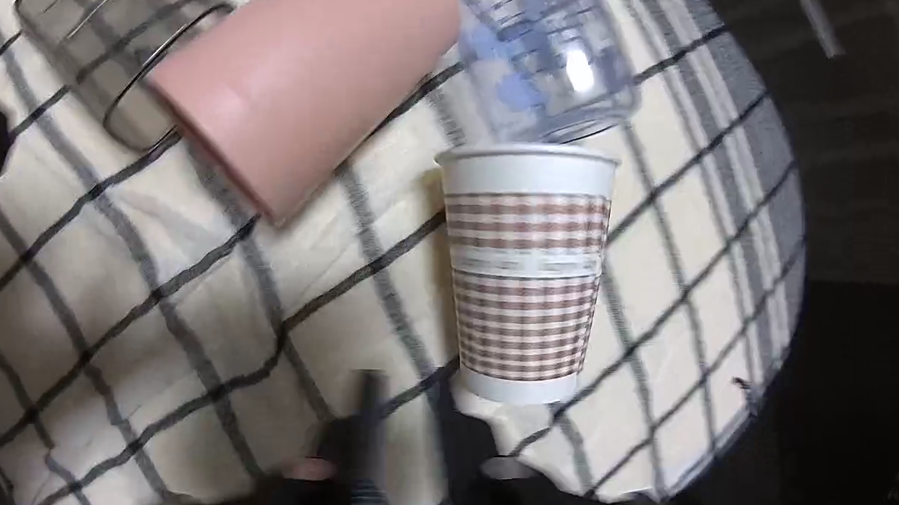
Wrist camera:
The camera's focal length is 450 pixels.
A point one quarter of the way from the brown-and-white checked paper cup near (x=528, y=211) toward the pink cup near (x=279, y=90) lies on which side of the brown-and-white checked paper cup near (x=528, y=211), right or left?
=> Left.
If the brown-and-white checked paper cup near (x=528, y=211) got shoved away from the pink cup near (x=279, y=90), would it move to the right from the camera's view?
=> Yes.
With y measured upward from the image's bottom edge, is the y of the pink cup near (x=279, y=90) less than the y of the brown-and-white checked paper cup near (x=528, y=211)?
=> No.
